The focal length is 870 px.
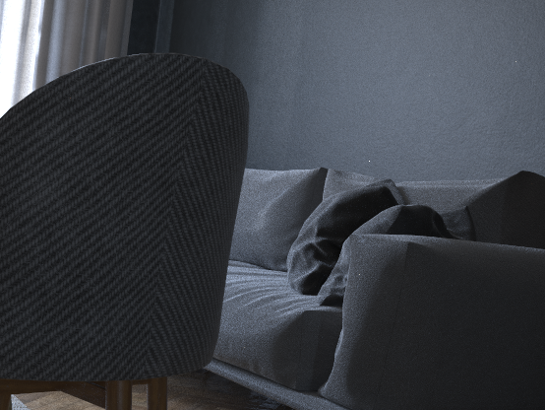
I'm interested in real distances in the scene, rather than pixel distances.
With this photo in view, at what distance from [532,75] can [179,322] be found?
174 centimetres

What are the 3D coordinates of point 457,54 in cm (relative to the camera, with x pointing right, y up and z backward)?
(62, 50, -293)

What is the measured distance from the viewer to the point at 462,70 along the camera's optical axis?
2.90 metres

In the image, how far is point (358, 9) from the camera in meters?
3.43

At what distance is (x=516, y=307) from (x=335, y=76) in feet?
6.03

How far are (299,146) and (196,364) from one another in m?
2.41

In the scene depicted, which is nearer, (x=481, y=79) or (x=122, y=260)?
(x=122, y=260)

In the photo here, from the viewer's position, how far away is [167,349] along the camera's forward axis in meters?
1.26

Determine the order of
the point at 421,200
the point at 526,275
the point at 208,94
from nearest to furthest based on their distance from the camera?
the point at 208,94 → the point at 526,275 → the point at 421,200

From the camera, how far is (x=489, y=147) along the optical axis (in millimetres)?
2762

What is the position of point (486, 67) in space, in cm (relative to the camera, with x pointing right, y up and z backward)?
(69, 44, -281)

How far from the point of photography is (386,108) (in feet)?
10.6

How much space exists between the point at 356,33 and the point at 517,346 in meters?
1.86

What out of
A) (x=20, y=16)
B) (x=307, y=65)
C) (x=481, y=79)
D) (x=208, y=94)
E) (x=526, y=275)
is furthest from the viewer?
(x=20, y=16)

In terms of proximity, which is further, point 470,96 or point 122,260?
point 470,96

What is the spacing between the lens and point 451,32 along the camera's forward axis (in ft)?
9.74

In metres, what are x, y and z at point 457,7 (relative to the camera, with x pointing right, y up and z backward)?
(0.63, 0.67, -2.95)

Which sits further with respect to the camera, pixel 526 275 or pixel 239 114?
pixel 526 275

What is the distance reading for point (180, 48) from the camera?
4.81 m

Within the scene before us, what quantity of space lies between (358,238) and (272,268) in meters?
1.28

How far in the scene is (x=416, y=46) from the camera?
3.11m

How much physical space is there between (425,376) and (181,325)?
0.67 m

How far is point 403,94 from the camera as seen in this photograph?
10.3 feet
